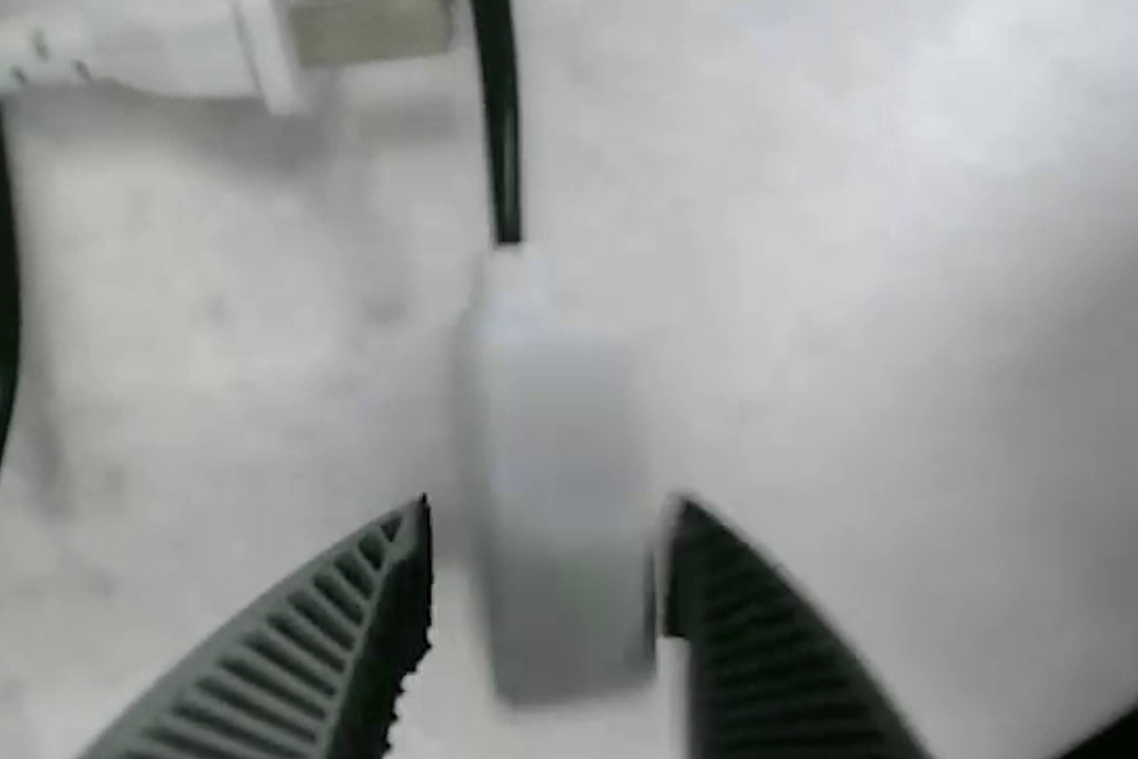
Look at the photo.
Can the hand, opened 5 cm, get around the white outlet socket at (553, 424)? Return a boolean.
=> True
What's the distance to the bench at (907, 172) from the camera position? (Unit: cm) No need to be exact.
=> 12
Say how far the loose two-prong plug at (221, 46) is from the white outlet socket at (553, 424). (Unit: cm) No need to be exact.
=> 6
